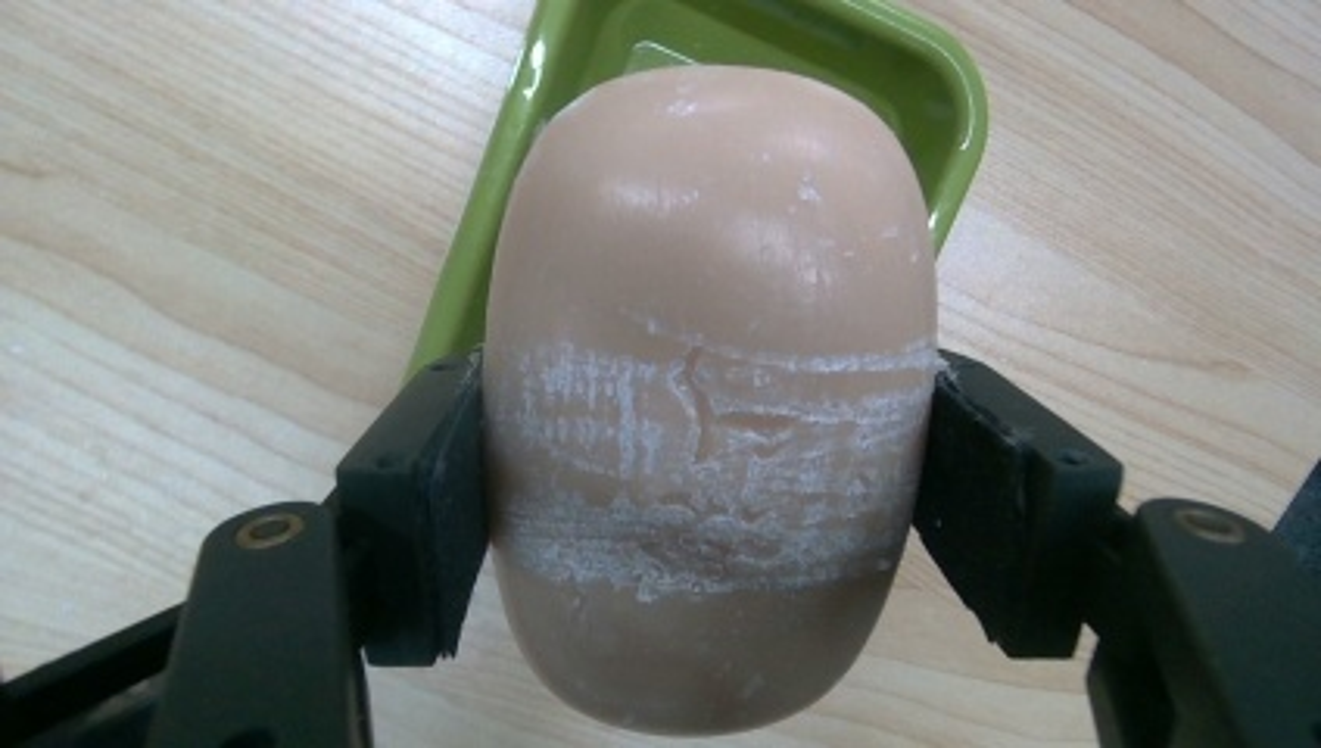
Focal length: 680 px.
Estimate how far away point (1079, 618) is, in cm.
7.3
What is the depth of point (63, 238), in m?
0.161
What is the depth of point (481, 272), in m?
0.127
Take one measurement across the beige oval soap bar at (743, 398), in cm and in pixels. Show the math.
Physical size ≈ 5.2 cm
Edges: (487, 398), (926, 398)
Apparent size = 926 - 487 = 439 px
